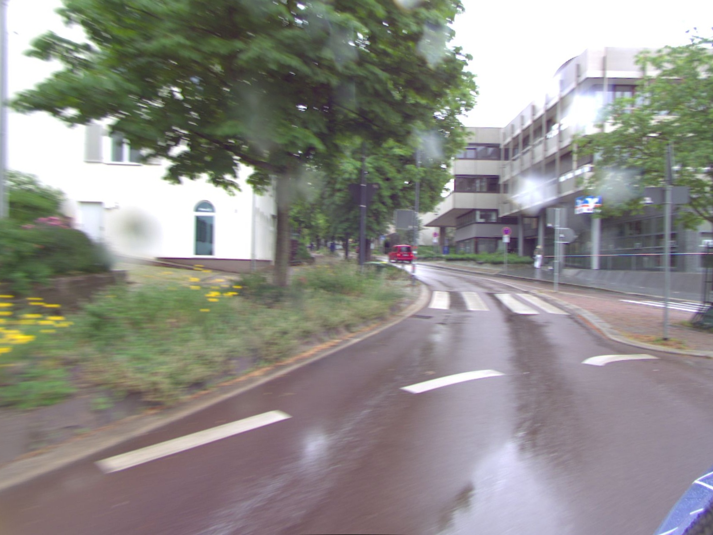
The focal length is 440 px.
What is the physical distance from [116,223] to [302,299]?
14.3 meters

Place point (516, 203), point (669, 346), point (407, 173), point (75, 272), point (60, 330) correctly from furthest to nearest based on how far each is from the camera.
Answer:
point (516, 203), point (407, 173), point (75, 272), point (669, 346), point (60, 330)

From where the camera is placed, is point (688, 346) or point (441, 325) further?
point (441, 325)

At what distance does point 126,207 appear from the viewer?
1898 centimetres

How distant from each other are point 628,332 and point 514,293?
305 inches

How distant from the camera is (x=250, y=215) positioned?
1944 centimetres

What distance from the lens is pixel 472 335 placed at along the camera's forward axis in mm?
8113

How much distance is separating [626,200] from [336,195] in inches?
442

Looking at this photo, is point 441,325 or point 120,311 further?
point 441,325

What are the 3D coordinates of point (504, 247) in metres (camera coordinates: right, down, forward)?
(13.14, -1.69, 39.43)

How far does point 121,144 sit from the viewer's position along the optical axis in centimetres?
724

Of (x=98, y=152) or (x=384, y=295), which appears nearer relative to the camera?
(x=384, y=295)

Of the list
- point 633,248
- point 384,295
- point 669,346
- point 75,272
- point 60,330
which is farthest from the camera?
point 633,248

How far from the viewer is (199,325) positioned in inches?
226

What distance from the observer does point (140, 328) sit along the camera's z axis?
4.89 m

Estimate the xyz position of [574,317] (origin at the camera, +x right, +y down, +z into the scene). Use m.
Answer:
(5.12, 1.14, 10.46)

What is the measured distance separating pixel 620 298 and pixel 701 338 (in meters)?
8.80

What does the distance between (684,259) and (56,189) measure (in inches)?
1222

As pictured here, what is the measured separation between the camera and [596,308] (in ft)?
39.8

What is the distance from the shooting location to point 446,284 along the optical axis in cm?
1988

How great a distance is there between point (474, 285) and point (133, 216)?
15.1 meters

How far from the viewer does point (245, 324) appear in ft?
19.9

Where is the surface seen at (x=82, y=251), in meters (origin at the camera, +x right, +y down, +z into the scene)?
(-5.33, -0.30, 8.55)
